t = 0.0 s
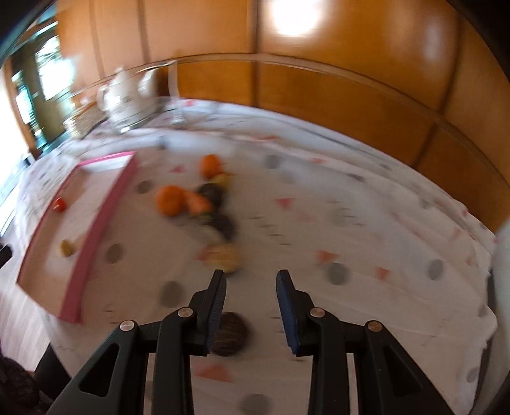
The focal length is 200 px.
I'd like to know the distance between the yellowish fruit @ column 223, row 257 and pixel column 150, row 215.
About 5.3 inches
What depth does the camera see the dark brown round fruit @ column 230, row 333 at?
About 6.0 inches
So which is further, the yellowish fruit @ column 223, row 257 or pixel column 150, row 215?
Pixel column 150, row 215
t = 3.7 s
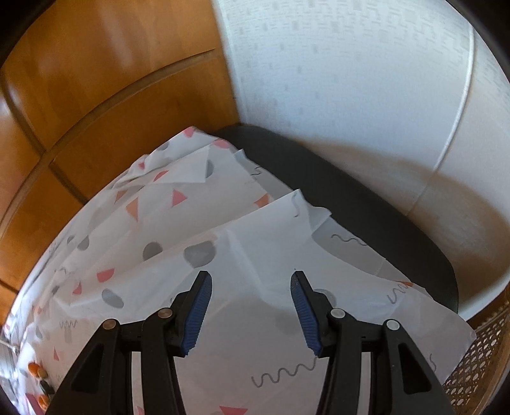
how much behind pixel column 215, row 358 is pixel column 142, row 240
About 3.3 inches
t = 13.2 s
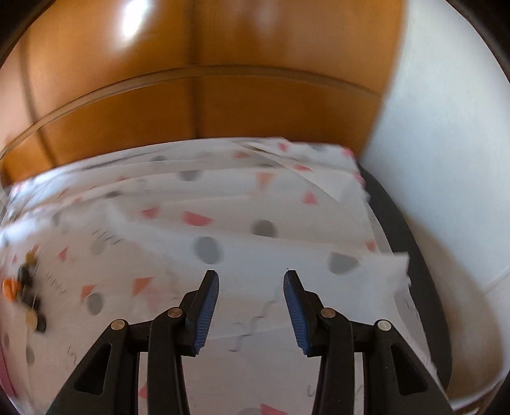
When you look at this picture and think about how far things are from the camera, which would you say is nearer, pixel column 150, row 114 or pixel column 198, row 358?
Pixel column 198, row 358
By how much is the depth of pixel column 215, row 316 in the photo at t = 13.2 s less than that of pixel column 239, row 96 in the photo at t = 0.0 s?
8.7 inches
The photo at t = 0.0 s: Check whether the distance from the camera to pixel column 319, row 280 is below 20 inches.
Yes
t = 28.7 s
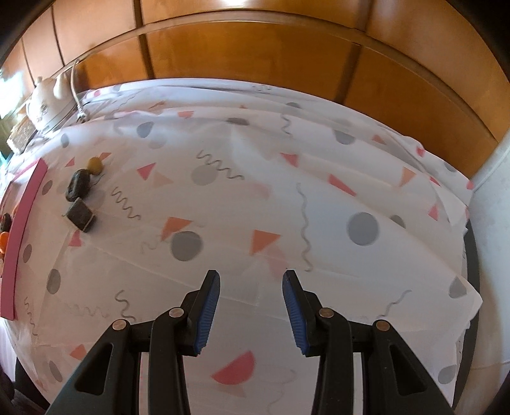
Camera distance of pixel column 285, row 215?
About 7.4 inches
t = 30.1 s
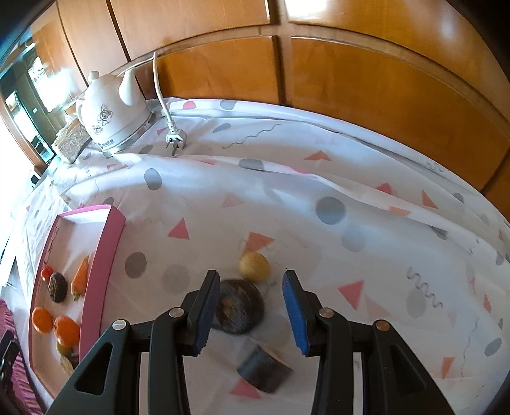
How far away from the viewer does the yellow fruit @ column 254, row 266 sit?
About 6.2 inches
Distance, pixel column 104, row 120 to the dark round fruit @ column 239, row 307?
About 15.9 inches
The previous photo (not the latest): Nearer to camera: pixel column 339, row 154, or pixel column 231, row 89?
Pixel column 339, row 154
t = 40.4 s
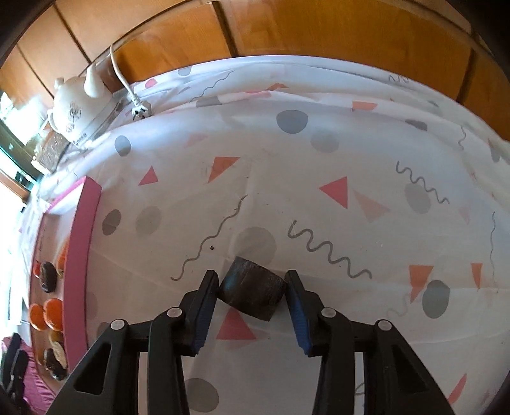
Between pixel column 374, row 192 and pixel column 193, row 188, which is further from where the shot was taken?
Pixel column 193, row 188
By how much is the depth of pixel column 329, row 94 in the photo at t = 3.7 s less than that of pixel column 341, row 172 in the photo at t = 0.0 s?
2.6 inches
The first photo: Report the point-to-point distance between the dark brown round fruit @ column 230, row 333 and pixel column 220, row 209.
About 5.8 inches
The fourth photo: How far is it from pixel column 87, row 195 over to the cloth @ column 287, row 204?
About 10.1 inches
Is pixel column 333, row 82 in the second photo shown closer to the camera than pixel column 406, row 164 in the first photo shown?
Yes
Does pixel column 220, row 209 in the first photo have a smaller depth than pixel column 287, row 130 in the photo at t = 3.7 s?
Yes
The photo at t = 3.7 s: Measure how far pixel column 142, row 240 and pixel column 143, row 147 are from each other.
About 7.6 inches
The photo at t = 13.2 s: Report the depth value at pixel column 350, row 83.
About 10.6 inches
